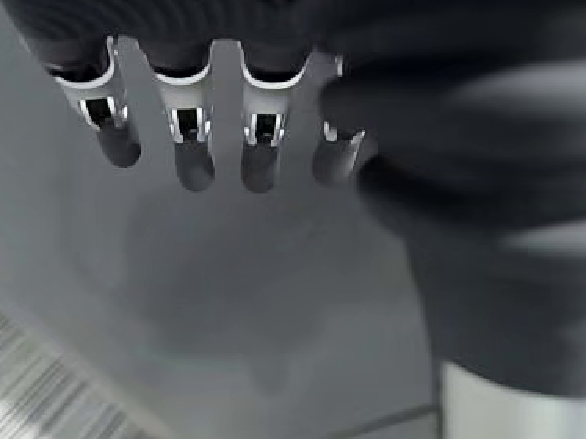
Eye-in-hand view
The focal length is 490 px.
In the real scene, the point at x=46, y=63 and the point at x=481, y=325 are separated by 98 mm, point to point.
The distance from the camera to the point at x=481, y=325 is 69 mm.
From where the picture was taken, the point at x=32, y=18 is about 79 mm away.
